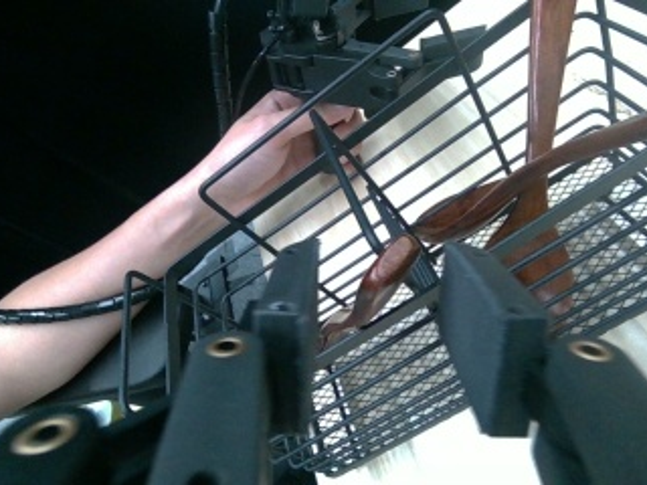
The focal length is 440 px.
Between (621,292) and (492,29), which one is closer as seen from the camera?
(492,29)

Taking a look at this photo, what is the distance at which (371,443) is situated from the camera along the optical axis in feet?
0.692

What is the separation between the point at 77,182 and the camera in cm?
111.4

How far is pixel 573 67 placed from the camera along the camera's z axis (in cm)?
28.7

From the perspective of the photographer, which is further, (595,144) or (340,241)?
(340,241)

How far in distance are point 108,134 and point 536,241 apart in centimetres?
109.7

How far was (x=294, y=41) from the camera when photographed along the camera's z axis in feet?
0.844

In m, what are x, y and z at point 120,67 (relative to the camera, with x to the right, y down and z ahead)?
(-0.427, -0.369, 0.934)

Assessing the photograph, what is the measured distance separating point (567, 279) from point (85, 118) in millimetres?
1094

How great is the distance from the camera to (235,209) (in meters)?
0.320

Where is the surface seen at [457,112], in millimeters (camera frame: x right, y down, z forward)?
(100, -97, 323)

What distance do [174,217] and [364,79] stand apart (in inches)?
6.56

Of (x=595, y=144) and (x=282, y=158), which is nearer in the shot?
(x=595, y=144)

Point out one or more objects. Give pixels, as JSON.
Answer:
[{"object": "wooden utensil", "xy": [385, 273]}]

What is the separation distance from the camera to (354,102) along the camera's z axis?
0.843 ft

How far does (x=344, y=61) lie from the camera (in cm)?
24.6

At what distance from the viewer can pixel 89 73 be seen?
0.933 m

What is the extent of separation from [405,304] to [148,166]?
1.169 metres
